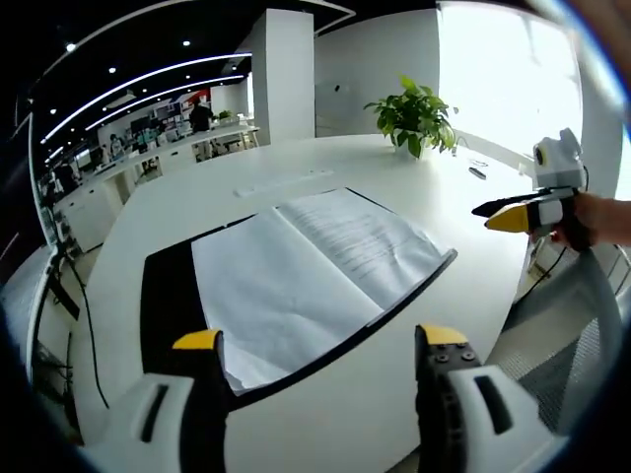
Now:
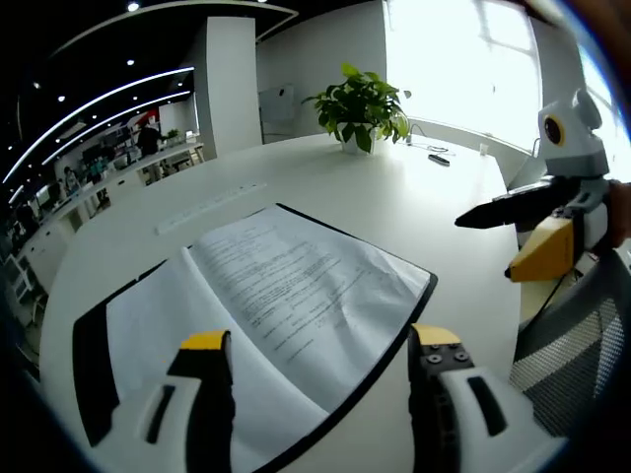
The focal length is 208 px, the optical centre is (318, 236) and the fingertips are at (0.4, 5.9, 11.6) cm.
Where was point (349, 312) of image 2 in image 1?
[399, 258]
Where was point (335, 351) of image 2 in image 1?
[390, 276]
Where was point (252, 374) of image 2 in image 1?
[336, 284]
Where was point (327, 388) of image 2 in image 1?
[384, 295]
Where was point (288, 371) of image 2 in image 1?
[359, 283]
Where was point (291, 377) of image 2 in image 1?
[361, 287]
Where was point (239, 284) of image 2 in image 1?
[325, 232]
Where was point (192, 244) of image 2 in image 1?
[279, 206]
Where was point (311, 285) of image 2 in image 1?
[374, 240]
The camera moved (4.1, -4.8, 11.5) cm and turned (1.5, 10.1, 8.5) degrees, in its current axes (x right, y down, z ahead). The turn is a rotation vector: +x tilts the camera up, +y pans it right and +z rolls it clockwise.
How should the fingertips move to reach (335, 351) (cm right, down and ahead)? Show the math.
Same point in image 1: (390, 276)
Lens distortion: too large to triangulate
Estimated depth ≈ 15.5 cm
Right of the camera ≈ 1.5 cm
Down from the camera ≈ 9.6 cm
From the fingertips = (right, down, depth) - fingertips = (1.5, 9.6, 15.5) - (0.4, 5.9, 11.6) = (1.1, 3.7, 3.9) cm
Between the fingers? no
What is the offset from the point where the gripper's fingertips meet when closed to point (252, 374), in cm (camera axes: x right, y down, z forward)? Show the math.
Same point in image 1: (336, 284)
Lens distortion: too large to triangulate
Estimated depth ≈ 13.7 cm
Right of the camera ≈ -5.4 cm
Down from the camera ≈ 11.4 cm
From the fingertips = (right, down, depth) - fingertips = (-5.4, 11.4, 13.7) - (0.4, 5.9, 11.6) = (-5.8, 5.5, 2.1) cm
Between the fingers? no
